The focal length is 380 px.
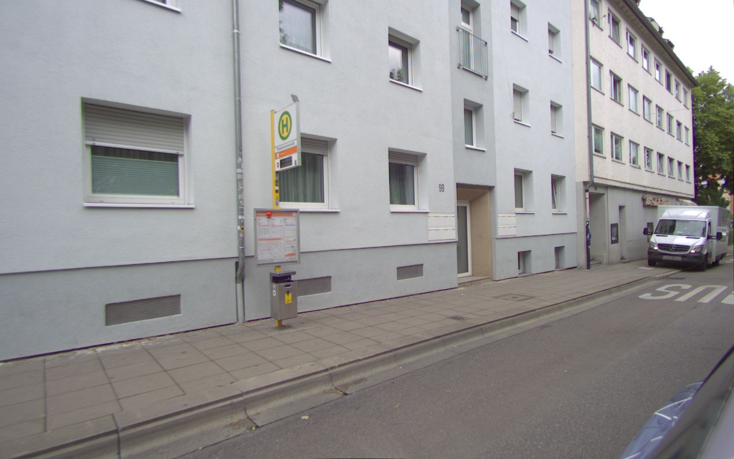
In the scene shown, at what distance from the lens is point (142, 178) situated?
5.75 meters

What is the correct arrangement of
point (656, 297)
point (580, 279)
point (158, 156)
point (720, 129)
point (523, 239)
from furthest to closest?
point (720, 129) → point (523, 239) → point (580, 279) → point (656, 297) → point (158, 156)

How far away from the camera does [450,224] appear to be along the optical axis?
1002 cm

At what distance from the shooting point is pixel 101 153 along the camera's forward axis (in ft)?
18.4

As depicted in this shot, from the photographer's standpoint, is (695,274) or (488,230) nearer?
(488,230)

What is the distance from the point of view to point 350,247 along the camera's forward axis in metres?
7.87

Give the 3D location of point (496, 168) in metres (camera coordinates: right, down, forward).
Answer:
(4.08, -1.66, 11.55)

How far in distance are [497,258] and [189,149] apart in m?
9.12

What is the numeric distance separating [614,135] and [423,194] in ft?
44.6

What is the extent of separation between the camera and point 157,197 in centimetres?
586

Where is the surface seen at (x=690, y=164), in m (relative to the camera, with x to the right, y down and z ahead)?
(24.68, -4.40, 28.53)

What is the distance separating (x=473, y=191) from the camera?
11201 millimetres

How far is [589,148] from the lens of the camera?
602 inches

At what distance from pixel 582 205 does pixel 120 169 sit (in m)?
16.0

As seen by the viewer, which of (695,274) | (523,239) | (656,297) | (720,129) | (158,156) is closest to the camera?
(158,156)

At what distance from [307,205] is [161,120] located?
2906 millimetres

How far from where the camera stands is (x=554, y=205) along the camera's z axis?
14.2m

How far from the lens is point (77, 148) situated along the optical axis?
496cm

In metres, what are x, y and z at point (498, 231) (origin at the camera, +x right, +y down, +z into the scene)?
(4.15, 0.20, 11.57)

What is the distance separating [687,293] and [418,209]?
7.09m

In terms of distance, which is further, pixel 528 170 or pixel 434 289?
pixel 528 170

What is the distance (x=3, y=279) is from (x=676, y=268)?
797 inches

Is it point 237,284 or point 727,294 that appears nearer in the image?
point 237,284
